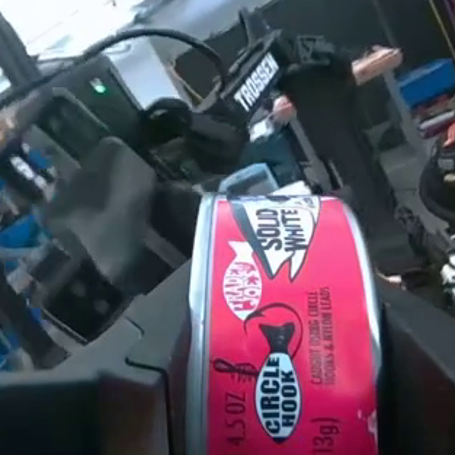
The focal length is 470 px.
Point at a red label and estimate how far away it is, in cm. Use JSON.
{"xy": [291, 400], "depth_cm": 7.5}
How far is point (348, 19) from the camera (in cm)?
380.7
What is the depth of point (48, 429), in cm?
3.5
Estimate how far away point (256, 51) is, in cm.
48.9
